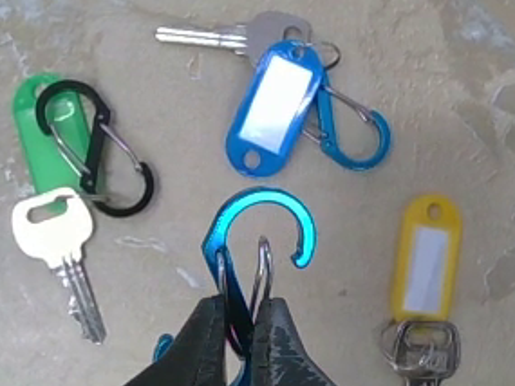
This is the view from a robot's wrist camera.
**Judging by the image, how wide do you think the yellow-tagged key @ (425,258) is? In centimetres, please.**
2.1cm

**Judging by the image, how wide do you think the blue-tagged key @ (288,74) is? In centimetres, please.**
2.1cm

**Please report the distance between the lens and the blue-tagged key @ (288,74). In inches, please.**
9.3in

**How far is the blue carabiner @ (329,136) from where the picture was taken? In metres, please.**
0.242m

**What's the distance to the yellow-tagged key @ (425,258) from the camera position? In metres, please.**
0.246m

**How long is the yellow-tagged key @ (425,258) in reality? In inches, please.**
1.7in

